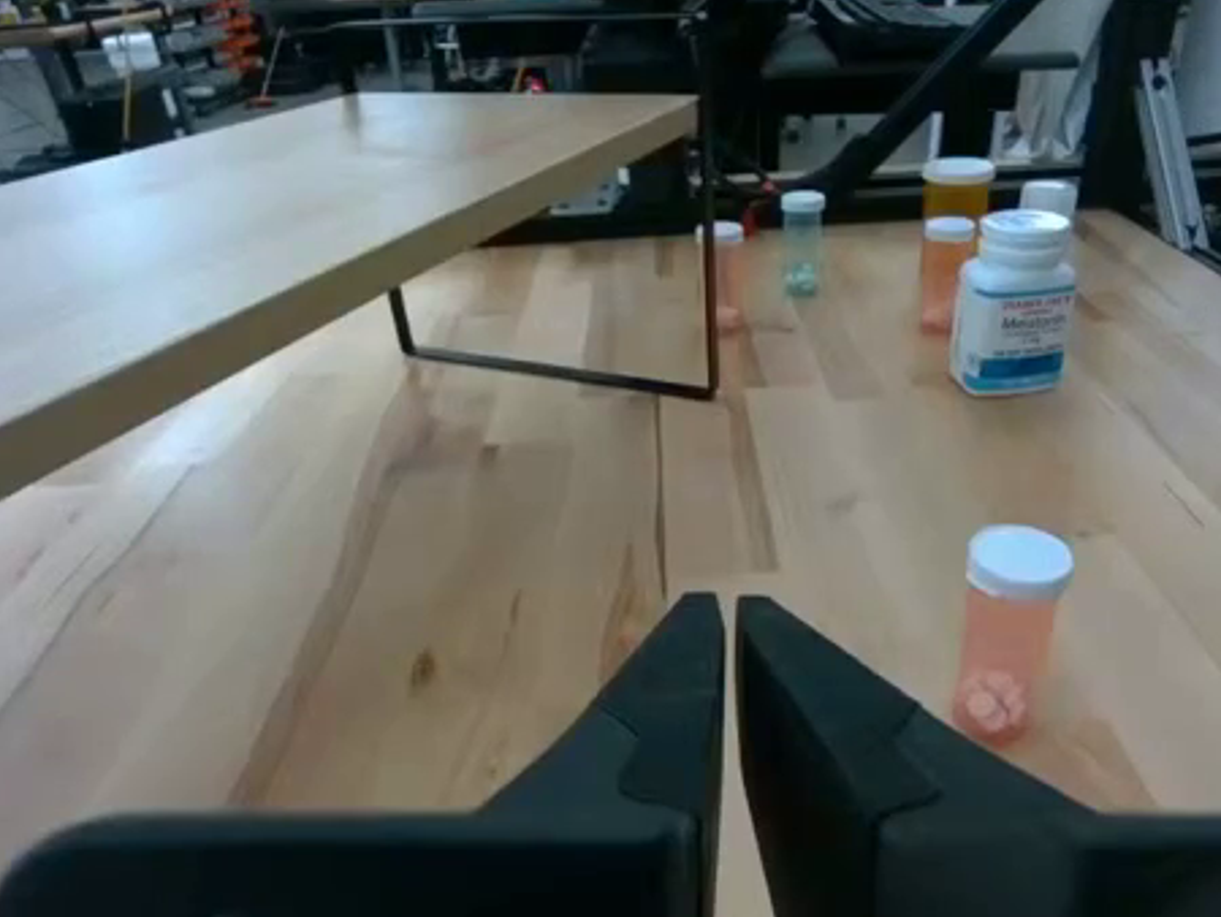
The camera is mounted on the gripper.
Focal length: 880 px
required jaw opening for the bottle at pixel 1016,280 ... 2.2 inches
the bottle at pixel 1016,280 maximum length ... 3.8 inches
